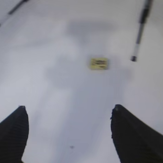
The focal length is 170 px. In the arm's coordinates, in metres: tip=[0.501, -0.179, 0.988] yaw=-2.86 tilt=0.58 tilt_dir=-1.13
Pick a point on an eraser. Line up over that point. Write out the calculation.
Eraser: at (99, 63)
Going straight down, the gripper lands at: (77, 103)
Offset right in the picture ≈ 0.043 m
Offset up in the picture ≈ 0.076 m
Picture right, in the arm's axes = (cos(yaw), sin(yaw)) = (cos(-2.86), sin(-2.86)) = (-0.961, -0.278)
Picture up, in the arm's axes = (-sin(yaw), cos(yaw)) = (0.278, -0.961)
Move = offset right × picture right + offset up × picture up = 0.043 × (-0.961, -0.278) + 0.076 × (0.278, -0.961) = (-0.020, -0.085) m
Goal = tip + move = (0.501, -0.179) + (-0.020, -0.085) = (0.481, -0.264) m
Length of the move = √((-0.020)² + (-0.085)²) = 0.087 m
Lined up already (within 0.02 m)? 0.087 ≥ 0.02, so no
